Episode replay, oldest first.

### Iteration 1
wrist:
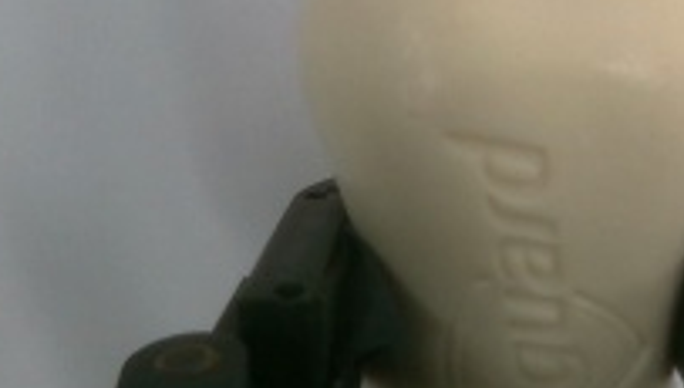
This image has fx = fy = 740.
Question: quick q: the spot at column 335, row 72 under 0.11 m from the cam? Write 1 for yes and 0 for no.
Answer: 1

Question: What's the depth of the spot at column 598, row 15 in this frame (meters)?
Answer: 0.07 m.


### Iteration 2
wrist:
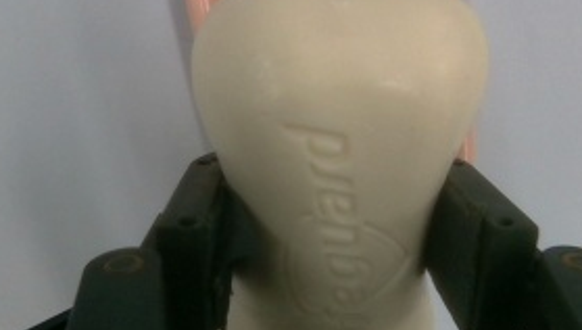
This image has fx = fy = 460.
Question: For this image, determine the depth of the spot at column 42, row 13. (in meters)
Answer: 0.16 m.

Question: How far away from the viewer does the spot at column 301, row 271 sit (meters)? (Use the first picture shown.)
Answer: 0.08 m.

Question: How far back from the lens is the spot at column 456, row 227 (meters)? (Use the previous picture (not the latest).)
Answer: 0.08 m.


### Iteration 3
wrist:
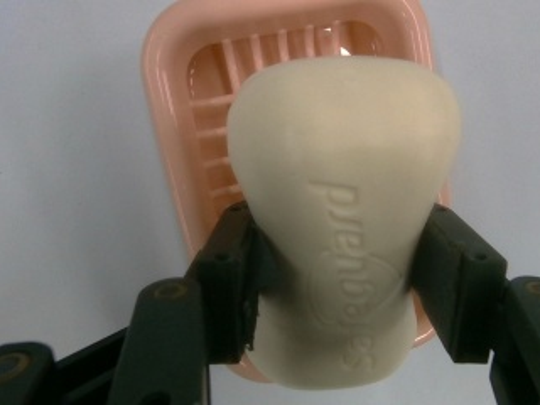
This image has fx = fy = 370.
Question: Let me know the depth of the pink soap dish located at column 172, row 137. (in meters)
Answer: 0.11 m.

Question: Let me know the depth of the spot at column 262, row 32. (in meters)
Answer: 0.12 m.

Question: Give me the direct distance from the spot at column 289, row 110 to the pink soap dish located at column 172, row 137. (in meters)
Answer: 0.05 m.

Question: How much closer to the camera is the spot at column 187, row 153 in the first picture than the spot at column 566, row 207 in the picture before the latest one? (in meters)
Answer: 0.03 m.

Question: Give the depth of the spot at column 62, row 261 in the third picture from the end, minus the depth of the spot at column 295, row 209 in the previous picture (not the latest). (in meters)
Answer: 0.11 m.

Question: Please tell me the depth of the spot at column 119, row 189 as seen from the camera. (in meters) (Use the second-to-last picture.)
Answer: 0.18 m.

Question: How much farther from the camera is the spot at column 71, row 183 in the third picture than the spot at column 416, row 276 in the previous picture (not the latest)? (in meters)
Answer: 0.05 m.

